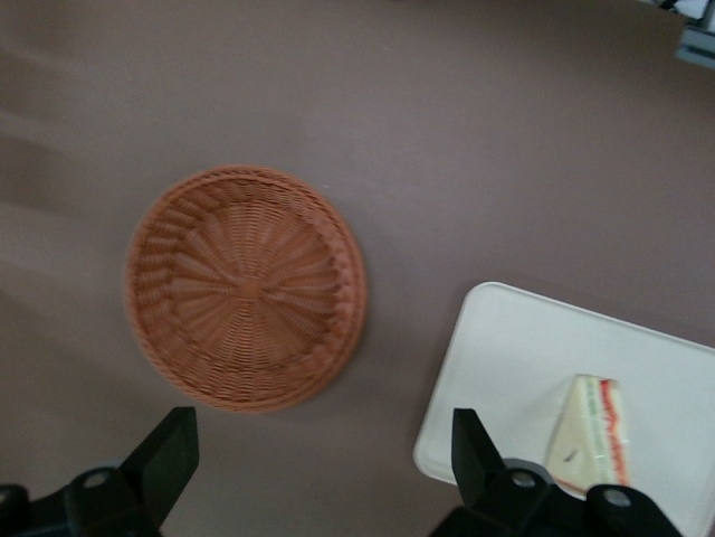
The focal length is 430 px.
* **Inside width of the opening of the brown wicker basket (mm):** 275
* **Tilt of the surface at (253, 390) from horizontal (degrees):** 48
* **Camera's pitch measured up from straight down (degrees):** 6
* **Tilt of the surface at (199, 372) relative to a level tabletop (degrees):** 50
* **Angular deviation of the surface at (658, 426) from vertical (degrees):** 90
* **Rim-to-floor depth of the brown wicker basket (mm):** 48
